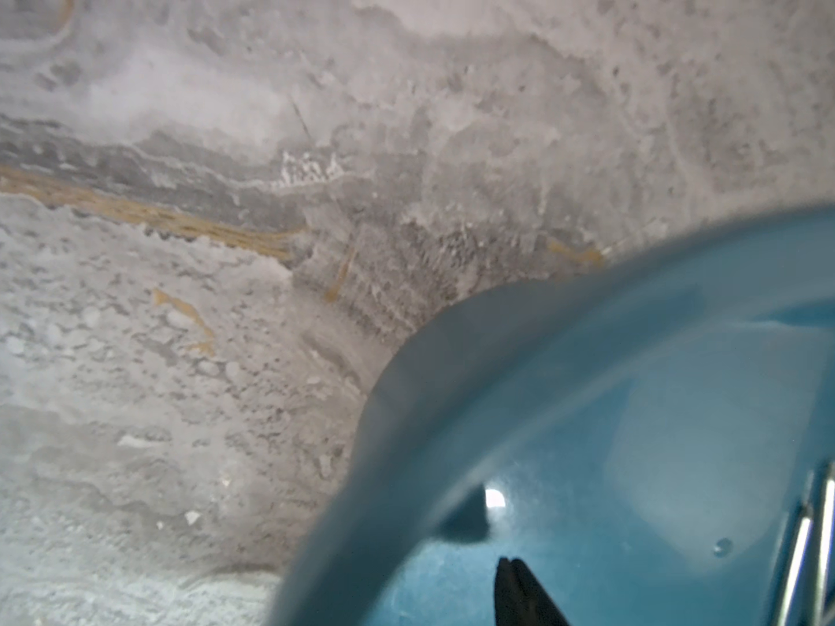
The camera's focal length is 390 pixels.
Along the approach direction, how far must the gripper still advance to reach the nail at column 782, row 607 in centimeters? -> About 1.3 centimeters along the axis.
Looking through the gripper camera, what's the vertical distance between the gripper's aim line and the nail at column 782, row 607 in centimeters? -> It's 3.5 centimeters down.
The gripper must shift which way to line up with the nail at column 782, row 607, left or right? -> My answer: right.
